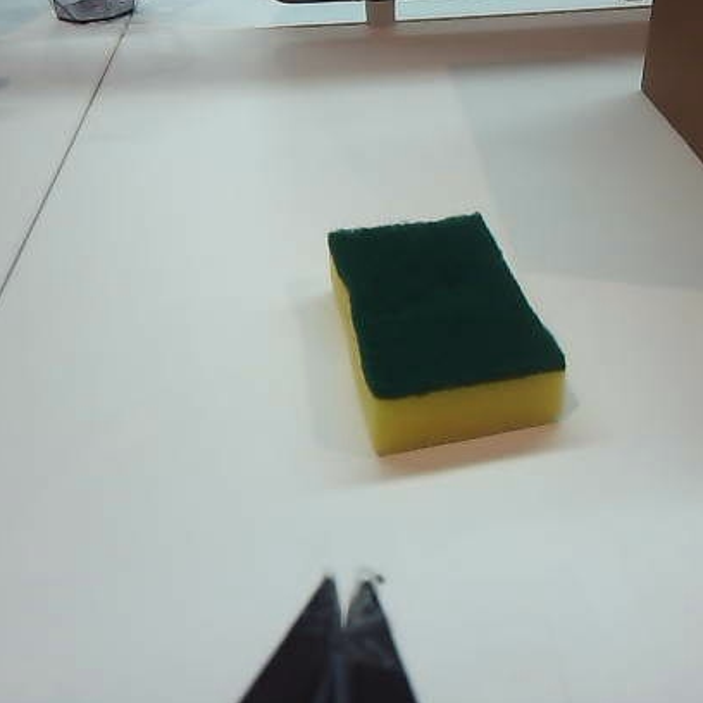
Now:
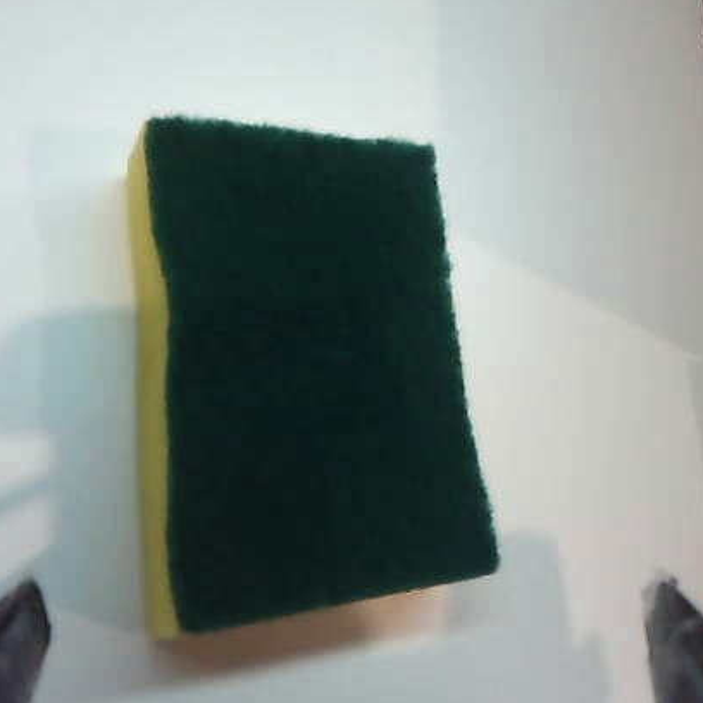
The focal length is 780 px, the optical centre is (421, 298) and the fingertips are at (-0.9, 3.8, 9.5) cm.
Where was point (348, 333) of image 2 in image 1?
[447, 287]
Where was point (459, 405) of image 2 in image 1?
[521, 302]
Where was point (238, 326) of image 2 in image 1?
[384, 293]
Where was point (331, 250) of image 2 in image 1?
[428, 259]
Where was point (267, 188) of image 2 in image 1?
[390, 245]
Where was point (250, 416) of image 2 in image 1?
[397, 321]
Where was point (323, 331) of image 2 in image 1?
[430, 288]
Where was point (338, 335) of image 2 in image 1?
[441, 289]
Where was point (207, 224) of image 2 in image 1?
[362, 261]
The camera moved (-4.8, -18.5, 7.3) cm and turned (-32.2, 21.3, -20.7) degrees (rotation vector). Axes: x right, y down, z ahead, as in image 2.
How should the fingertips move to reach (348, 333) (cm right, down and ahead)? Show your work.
Same point in image 1: (447, 287)
Lens distortion: small
Corrected for the turn = (447, 287) rotated by (32.2, -21.3, 20.7) degrees = (219, -270)
Disparity in y = -270 - 333 = -603 px
Pixels from centre = -270 - 298 = -568 px
Depth = (focal length * move down - pixels from centre * move ahead) / disparity = (780 * (-18.5) - (-568) * 7.3) / (-603) = (-14430 - (-4146.4)) / (-603) = -10283.6 / (-603) = 17.1 cm
Right of the camera = (x - centre x) * depth / focal length = (348 - 421) * 17.1 / 780 = -1.6 cm
Down from the camera = (y - centre y) * depth / focal length = (333 - 298) * 17.1 / 780 = 0.8 cm
From the fingertips = (right, down, depth) - fingertips = (-1.6, 0.8, 17.1) - (-0.9, 3.8, 9.5) = (-0.7, -3.0, 7.6) cm
Between the fingers? no
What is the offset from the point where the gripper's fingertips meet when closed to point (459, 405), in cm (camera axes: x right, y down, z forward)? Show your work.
Same point in image 1: (521, 302)
Lens distortion: small
Corrected for the turn = (521, 302) rotated by (32.2, -21.3, 20.7) degrees = (300, -202)
Disparity in y = -202 - 405 = -607 px
Pixels from centre = -202 - 298 = -500 px
Depth = (focal length * move down - pixels from centre * move ahead) / disparity = (780 * (-18.5) - (-500) * 7.3) / (-607) = (-14430 - (-3650)) / (-607) = -10780 / (-607) = 17.8 cm
Right of the camera = (x - centre x) * depth / focal length = (459 - 421) * 17.8 / 780 = 0.9 cm
Down from the camera = (y - centre y) * depth / focal length = (405 - 298) * 17.8 / 780 = 2.4 cm
From the fingertips = (right, down, depth) - fingertips = (0.9, 2.4, 17.8) - (-0.9, 3.8, 9.5) = (1.8, -1.4, 8.3) cm
Between the fingers? no
